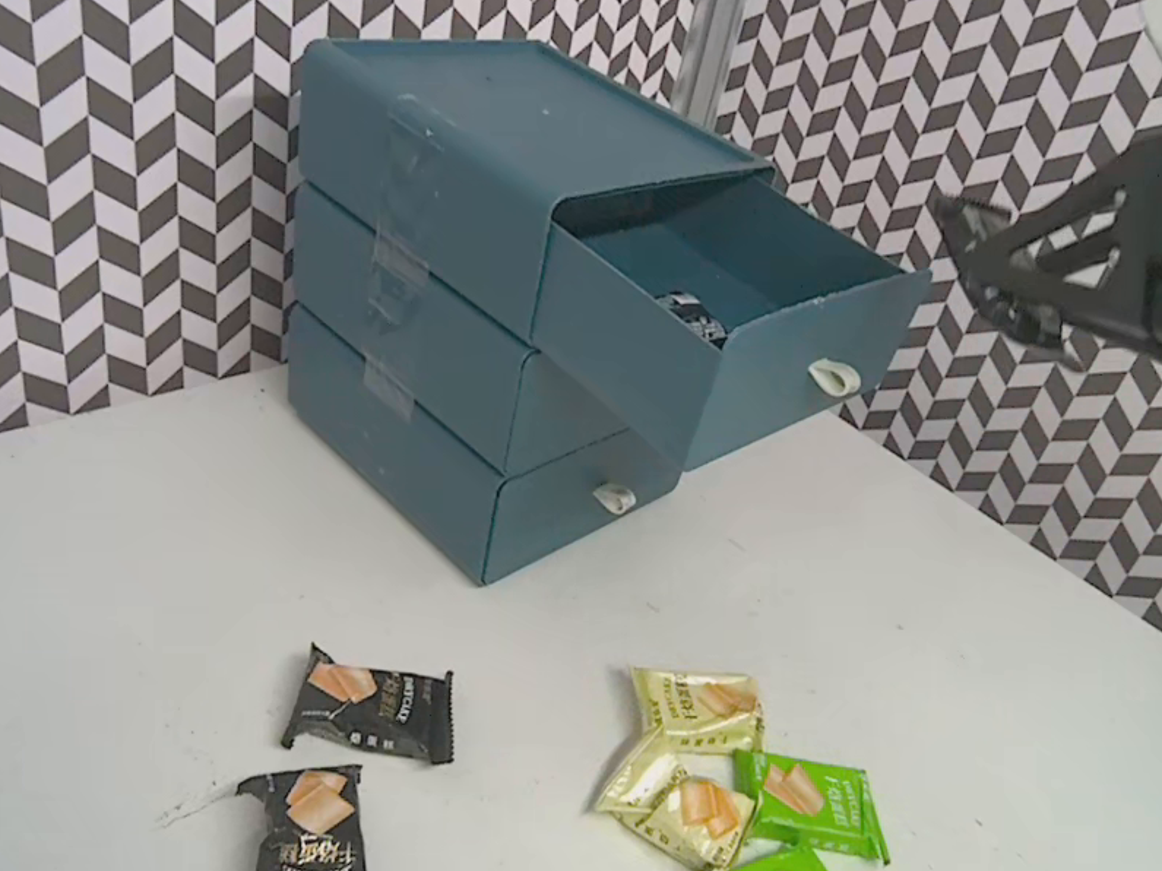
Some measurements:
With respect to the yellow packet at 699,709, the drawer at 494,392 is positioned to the left in the frame.
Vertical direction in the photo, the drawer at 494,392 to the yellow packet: down.
